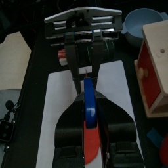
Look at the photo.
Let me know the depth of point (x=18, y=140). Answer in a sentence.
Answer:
It's about 339 mm away.
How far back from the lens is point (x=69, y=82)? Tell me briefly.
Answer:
Approximately 402 mm.
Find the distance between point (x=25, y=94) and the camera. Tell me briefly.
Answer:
Around 418 mm.
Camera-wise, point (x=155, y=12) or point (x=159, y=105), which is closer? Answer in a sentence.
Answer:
Point (x=159, y=105) is nearer the lens.
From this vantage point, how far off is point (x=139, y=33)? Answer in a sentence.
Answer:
I'd say 411 mm.
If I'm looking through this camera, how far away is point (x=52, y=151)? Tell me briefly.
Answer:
303 mm or so.
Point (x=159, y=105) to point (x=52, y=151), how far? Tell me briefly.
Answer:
Somewhere around 302 mm.
